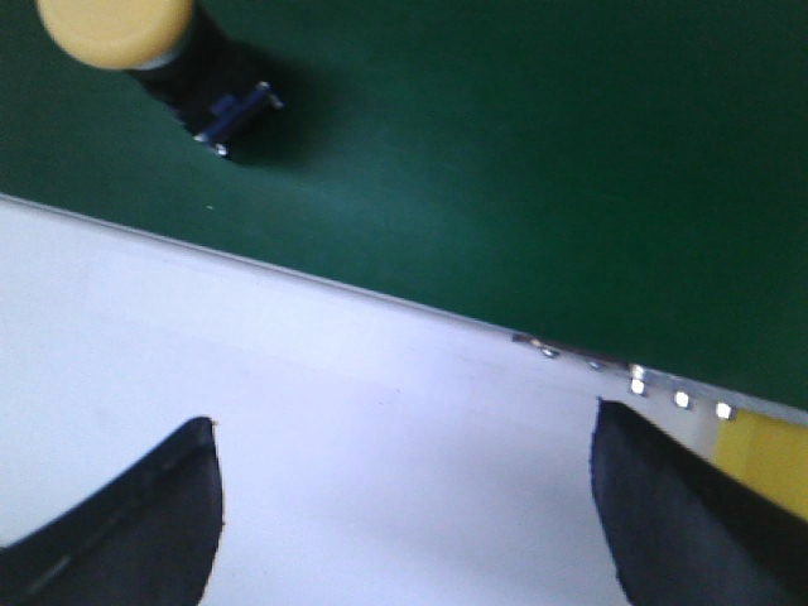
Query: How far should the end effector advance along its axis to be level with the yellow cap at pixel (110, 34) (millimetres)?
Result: 60 millimetres
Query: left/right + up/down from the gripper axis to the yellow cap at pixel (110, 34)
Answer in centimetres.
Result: left by 7.1 centimetres / up by 7.5 centimetres
